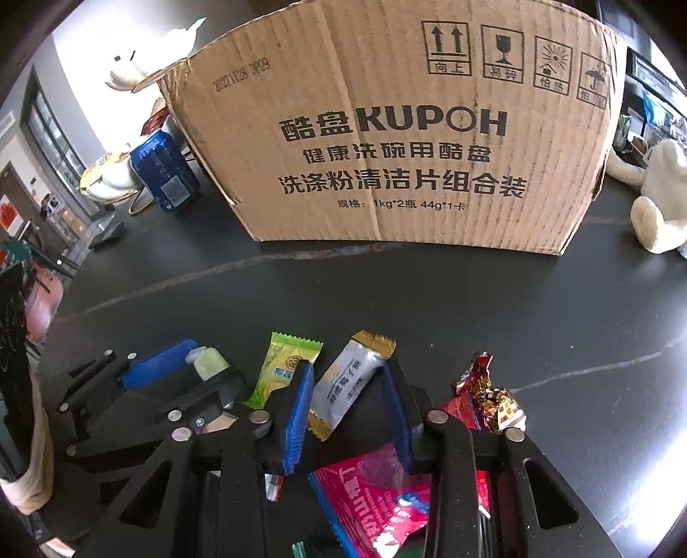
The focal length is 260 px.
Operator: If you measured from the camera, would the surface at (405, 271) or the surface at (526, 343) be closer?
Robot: The surface at (526, 343)
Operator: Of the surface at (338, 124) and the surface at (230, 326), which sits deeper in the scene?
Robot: The surface at (230, 326)
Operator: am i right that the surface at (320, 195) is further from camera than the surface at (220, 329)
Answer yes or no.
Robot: No
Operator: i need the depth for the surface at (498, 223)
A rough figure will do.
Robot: About 0.13 m
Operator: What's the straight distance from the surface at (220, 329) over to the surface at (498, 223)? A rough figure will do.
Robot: About 0.19 m
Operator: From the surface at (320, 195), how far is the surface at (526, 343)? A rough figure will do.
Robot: About 0.14 m
